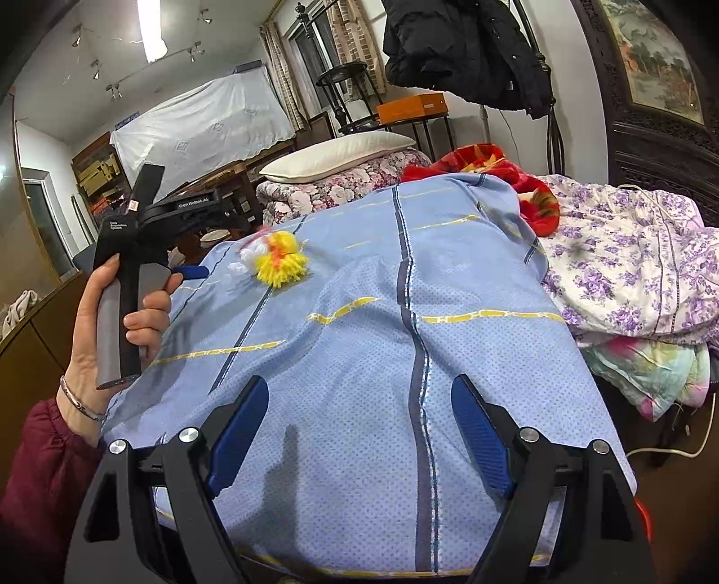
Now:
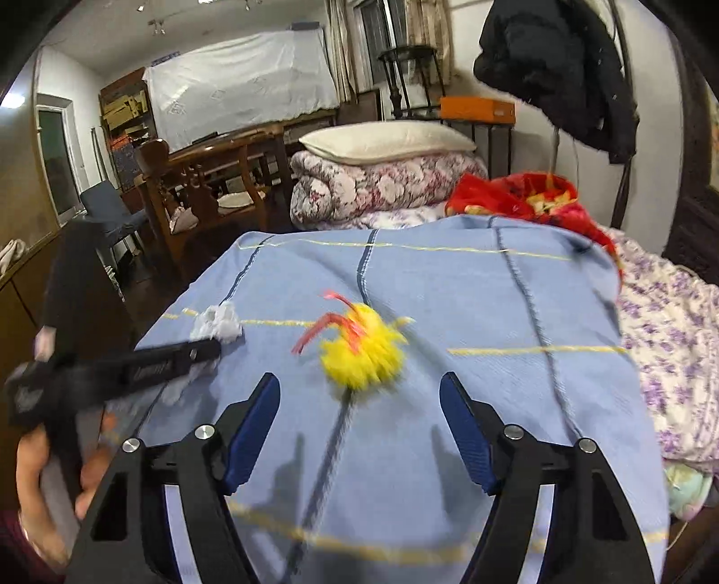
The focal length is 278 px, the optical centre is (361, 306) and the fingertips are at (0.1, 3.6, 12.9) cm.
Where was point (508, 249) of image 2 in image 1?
[398, 196]
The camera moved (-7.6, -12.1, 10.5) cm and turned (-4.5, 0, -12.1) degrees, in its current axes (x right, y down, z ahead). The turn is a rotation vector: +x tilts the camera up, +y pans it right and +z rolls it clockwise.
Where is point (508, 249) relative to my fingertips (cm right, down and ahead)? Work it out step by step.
Match in image 1: (398, 196)
Lens distortion: too large to triangulate
Estimated depth: about 29.1 cm
Right of the camera: about 17.4 cm
Down from the camera: about -6.7 cm
Offset = (right, down, depth) - fingertips = (17.4, -6.7, 29.1) - (0.1, 3.6, 12.9) = (17.3, -10.3, 16.2) cm
Between the fingers? no
